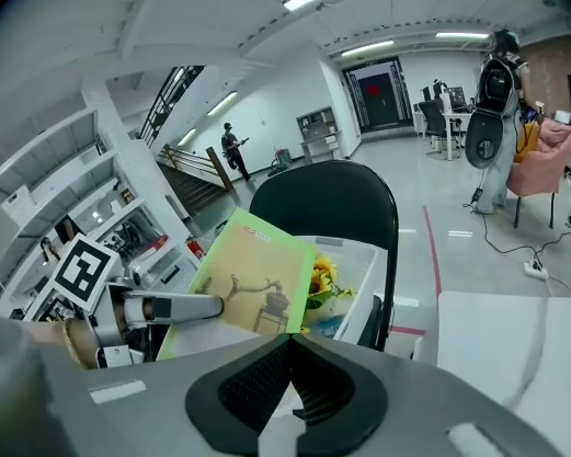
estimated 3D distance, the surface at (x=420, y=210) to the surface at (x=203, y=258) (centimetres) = 221
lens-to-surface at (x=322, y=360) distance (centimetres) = 7
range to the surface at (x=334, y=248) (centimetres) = 39
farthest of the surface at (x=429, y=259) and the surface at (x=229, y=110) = surface at (x=229, y=110)
